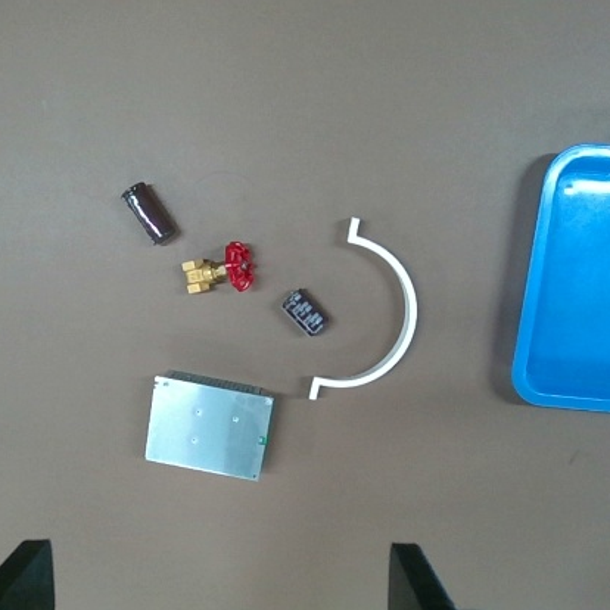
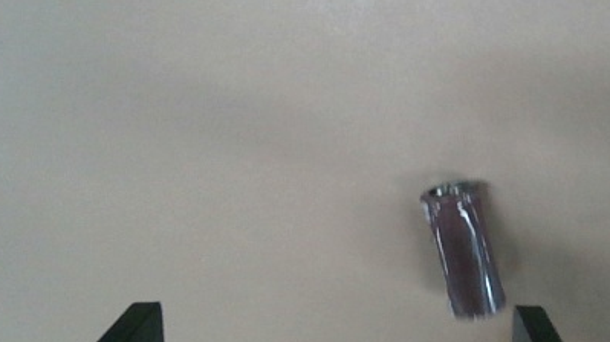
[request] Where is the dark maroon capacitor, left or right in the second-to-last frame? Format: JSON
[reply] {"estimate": "left"}
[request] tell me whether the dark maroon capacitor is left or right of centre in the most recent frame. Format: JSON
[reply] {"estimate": "right"}
